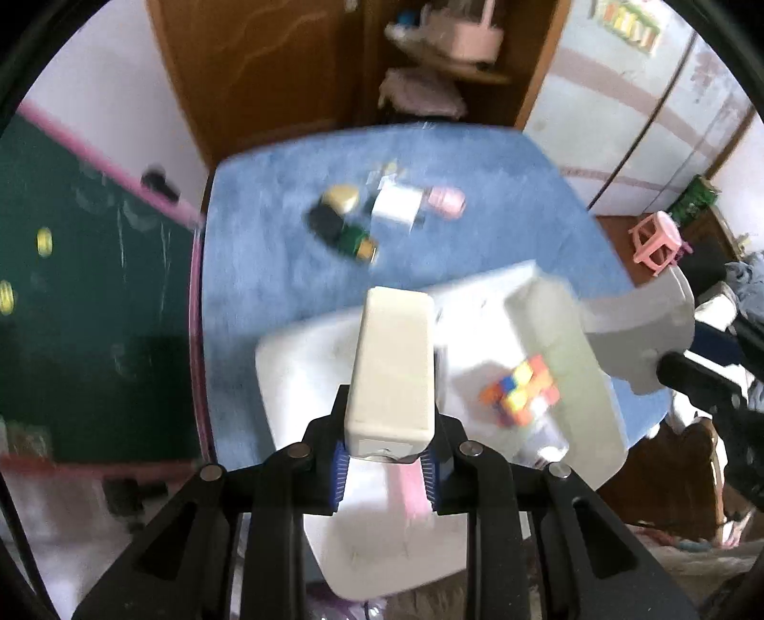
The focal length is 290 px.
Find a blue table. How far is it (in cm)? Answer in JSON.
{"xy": [268, 266], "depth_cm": 35.5}
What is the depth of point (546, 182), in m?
0.45
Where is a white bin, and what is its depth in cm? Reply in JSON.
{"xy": [286, 362], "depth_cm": 26.5}
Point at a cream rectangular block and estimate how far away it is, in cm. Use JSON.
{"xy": [393, 367], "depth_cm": 8.7}
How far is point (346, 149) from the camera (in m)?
0.45
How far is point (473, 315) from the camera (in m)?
0.33
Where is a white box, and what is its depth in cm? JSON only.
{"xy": [396, 204], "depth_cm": 36.7}
